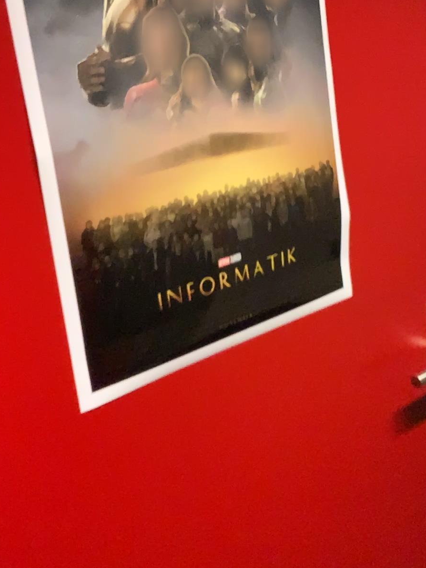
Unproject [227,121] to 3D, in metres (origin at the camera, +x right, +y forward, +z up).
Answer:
(0.02, 0.88, 0.19)

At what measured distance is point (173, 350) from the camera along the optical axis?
0.88 m

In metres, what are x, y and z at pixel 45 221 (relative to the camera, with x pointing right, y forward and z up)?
(-0.17, 0.77, 0.06)

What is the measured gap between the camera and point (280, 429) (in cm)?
103

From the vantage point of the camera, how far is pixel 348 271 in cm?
106

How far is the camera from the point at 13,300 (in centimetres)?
76

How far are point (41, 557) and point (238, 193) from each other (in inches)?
17.7

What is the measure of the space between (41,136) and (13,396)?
0.85 ft

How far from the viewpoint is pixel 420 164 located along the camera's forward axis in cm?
114

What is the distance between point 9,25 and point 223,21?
0.81 feet

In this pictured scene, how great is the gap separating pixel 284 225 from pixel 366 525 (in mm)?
508

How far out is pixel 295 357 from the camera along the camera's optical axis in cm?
102

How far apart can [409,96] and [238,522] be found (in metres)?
0.64

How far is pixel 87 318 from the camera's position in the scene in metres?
0.80

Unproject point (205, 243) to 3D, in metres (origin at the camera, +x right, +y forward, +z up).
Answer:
(-0.01, 0.89, 0.05)

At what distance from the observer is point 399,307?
3.72 ft

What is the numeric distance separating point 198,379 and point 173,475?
117 millimetres

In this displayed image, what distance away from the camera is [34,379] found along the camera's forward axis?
2.60ft
